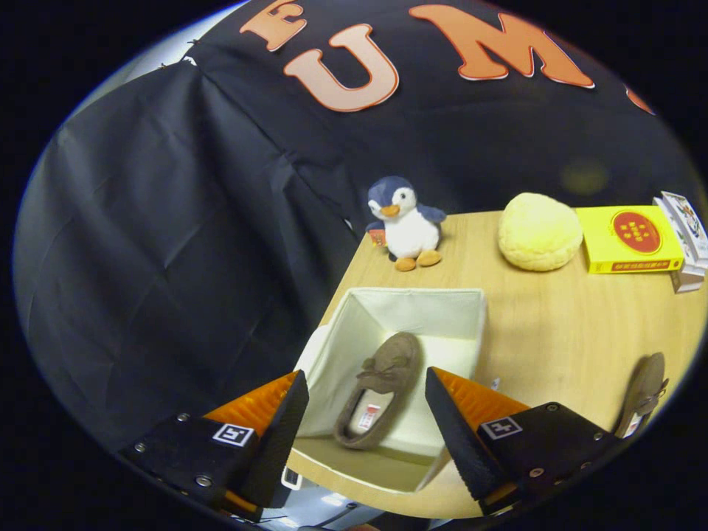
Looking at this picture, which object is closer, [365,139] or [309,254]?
[365,139]

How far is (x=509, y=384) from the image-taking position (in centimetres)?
26.2

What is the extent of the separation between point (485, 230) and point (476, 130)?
0.290m

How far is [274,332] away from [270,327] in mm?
32

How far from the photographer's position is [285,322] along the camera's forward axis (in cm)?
84.0

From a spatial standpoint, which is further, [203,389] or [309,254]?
[309,254]

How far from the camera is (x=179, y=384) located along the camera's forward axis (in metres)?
0.507

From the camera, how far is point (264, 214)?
31.72 inches

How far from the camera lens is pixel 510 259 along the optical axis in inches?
14.72

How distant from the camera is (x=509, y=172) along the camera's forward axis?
490 millimetres

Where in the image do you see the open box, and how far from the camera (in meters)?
(453, 313), 0.283 meters

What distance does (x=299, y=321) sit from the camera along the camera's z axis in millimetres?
889

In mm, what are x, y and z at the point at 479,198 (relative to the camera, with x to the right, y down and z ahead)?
(361, -230, 615)

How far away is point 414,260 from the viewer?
0.540 m

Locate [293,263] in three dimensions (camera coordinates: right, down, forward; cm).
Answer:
(-22.9, -0.9, 90.5)

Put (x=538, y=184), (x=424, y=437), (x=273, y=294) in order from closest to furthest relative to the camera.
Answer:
1. (x=424, y=437)
2. (x=538, y=184)
3. (x=273, y=294)

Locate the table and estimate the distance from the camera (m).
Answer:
(563, 339), 0.256 m

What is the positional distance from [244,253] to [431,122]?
0.710m

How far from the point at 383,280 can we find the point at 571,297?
41.8cm
